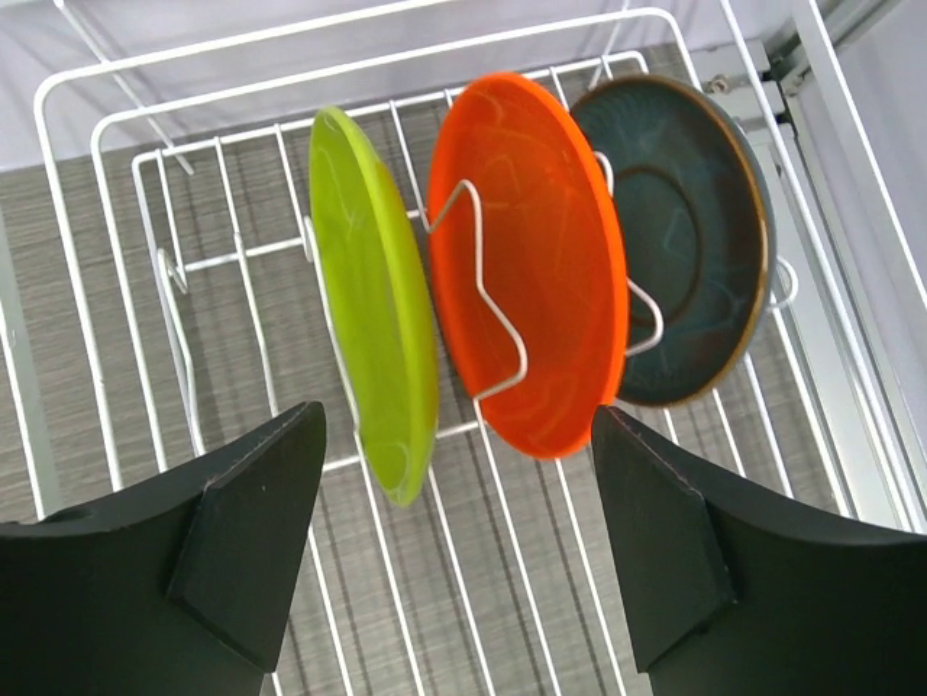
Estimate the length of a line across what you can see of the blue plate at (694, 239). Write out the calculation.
Real size: about 11.5 cm
Edge pixels: (658, 75), (710, 388)
Apparent size = sqrt((710 - 658)^2 + (388 - 75)^2) = 317 px
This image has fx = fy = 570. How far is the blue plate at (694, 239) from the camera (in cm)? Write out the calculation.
Depth = focal length * real size / apparent size = 570 * 11.5 / 317 = 20.7 cm
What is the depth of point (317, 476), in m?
0.14
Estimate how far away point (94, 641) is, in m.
0.06
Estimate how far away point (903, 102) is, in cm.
31.8
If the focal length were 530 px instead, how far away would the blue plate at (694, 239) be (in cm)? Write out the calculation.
Depth = focal length * real size / apparent size = 530 * 11.5 / 317 = 19.2 cm
